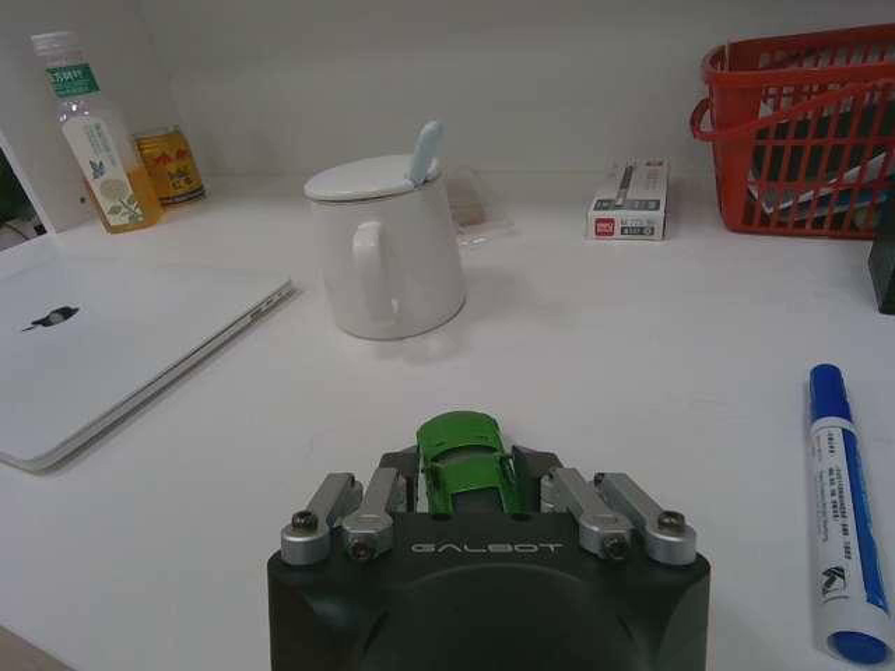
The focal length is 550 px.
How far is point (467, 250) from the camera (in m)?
0.459
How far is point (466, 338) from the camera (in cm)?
34.1
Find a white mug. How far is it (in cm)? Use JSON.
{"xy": [388, 245], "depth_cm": 31.4}
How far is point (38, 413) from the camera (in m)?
0.312
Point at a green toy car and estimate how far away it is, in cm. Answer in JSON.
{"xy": [464, 456], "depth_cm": 22.9}
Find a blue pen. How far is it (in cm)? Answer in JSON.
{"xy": [842, 510], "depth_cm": 18.7}
